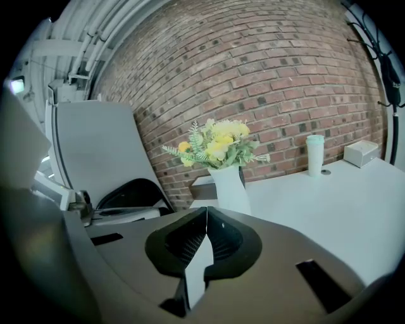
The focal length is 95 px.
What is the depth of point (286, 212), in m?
0.25
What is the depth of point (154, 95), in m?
0.52
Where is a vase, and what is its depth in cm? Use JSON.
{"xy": [231, 189], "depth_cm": 22.1}
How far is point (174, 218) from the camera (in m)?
0.08
